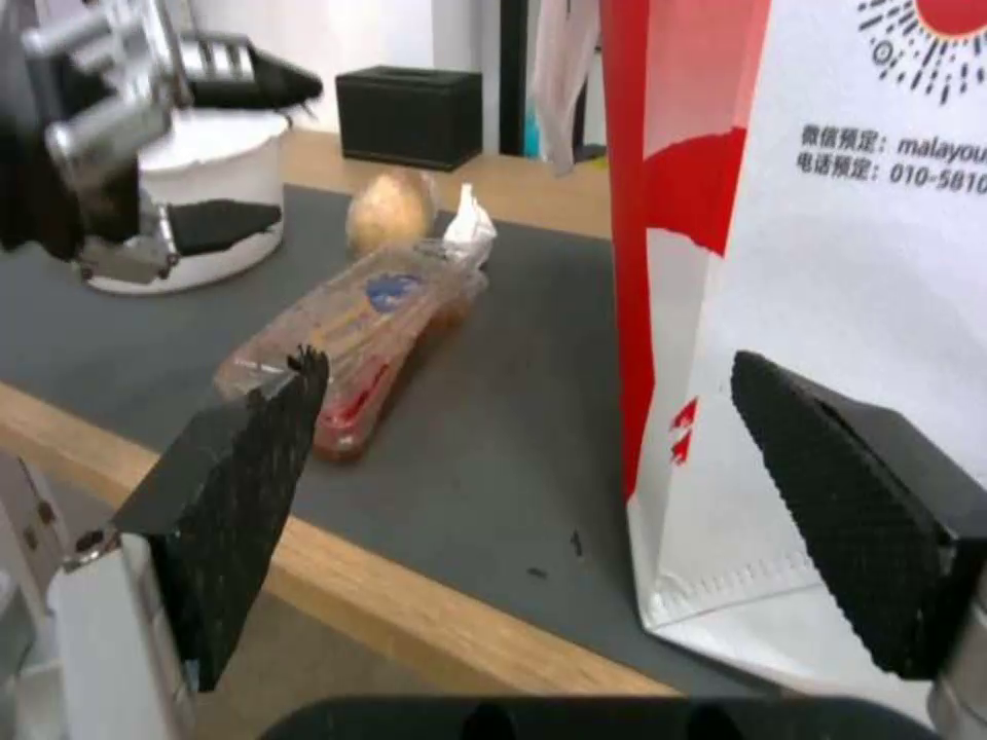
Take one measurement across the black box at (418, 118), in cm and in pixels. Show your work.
Physical size ≈ 22.3 cm
Edge pixels: (340, 112), (481, 123)
Apparent size = √((481 − 340)² + (123 − 112)²) = 141 px
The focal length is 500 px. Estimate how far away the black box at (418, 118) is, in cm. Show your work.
Distance from the camera = focal length × physical size ÷ apparent size = 500 × 22.3 ÷ 141 = 79.1 cm
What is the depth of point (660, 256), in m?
0.202
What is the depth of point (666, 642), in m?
0.234
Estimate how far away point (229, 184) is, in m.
0.444
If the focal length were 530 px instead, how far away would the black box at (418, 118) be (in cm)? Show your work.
Distance from the camera = focal length × physical size ÷ apparent size = 530 × 22.3 ÷ 141 = 83.8 cm
